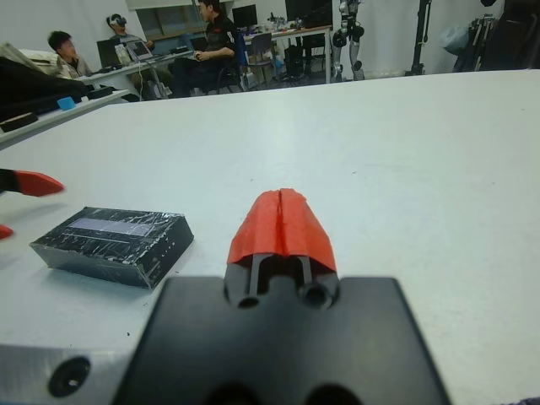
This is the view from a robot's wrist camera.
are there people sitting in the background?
yes, there are.
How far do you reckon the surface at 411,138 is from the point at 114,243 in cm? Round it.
32 cm.
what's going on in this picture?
a gripper with red-tipped fingers is over a white table with a scuffed black box on it, while a few people sit at desks in the background.
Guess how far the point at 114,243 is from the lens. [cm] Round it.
18 cm.
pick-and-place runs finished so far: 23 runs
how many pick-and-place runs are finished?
23 runs are finished so far.
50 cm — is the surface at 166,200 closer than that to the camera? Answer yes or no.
Yes.
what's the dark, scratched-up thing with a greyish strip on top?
it looks like a worn black rectangular box or block.
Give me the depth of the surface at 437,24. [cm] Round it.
207 cm.
